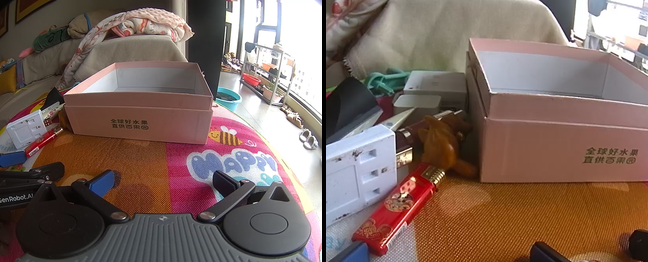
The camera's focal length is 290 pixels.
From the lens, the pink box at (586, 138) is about 7.9 inches away.
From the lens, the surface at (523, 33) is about 17.6 inches away.
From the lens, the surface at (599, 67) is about 14.9 inches away.
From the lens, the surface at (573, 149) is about 8.0 inches away.
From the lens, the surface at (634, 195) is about 8.3 inches away.
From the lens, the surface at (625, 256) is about 6.2 inches away.
